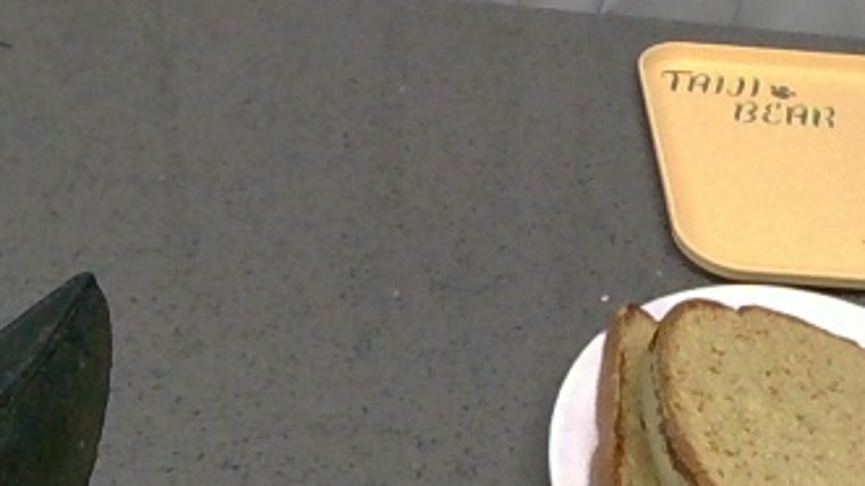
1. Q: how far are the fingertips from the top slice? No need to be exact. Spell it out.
two hundred eighty-eight millimetres
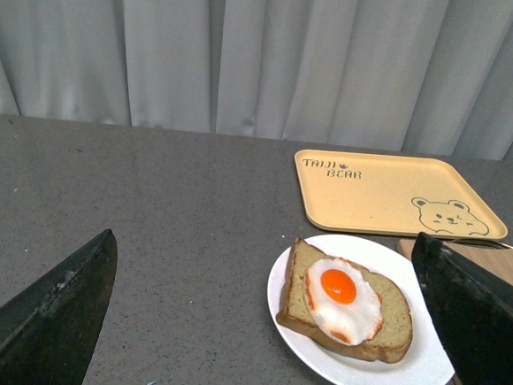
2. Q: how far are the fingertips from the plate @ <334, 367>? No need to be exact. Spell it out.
two hundred eighty-eight millimetres
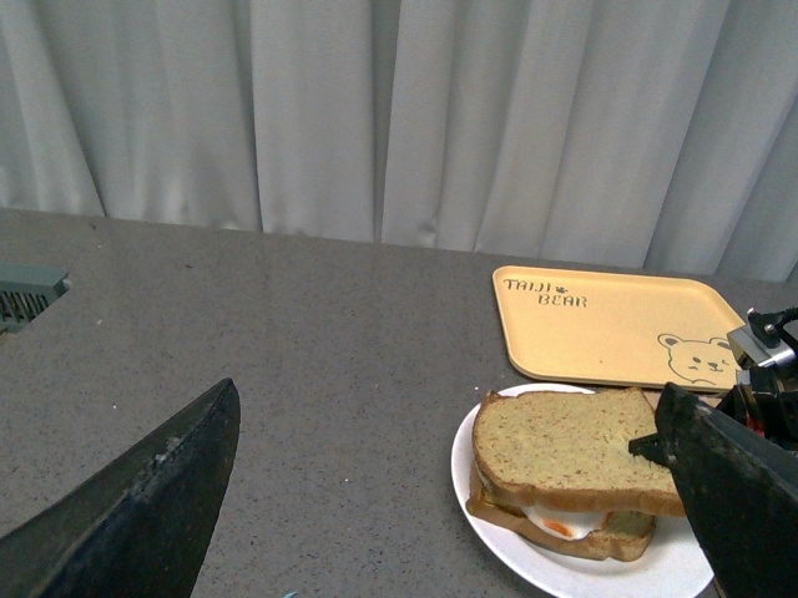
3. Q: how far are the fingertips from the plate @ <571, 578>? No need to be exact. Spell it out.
two hundred ninety-two millimetres
